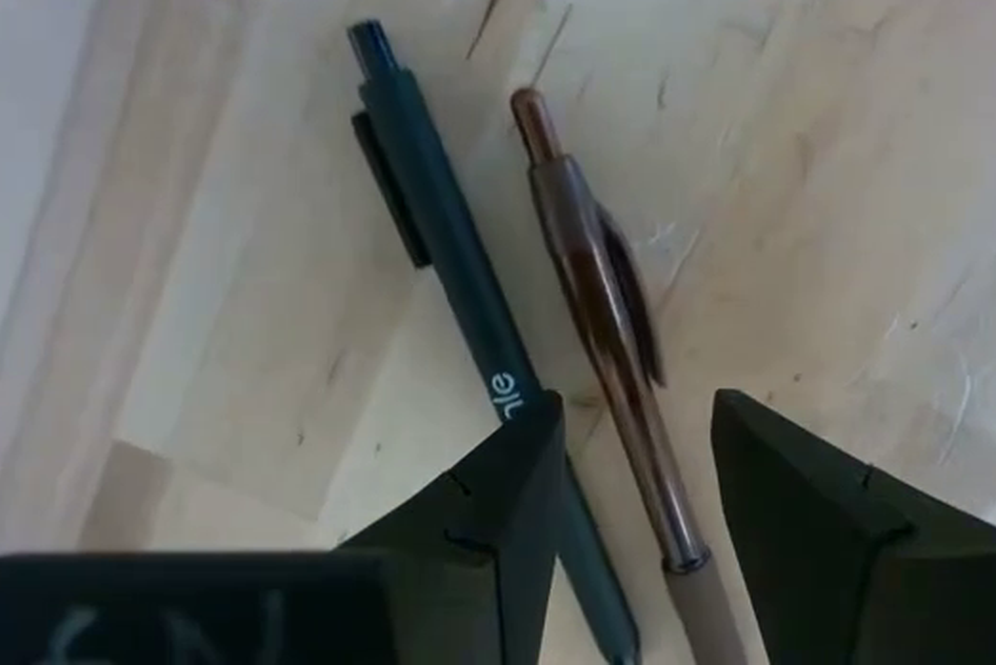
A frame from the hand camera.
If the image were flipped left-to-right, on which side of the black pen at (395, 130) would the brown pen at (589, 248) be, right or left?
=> Left.
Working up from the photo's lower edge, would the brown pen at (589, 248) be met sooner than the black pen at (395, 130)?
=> Yes.
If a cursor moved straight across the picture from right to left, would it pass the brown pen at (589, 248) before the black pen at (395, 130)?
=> Yes.
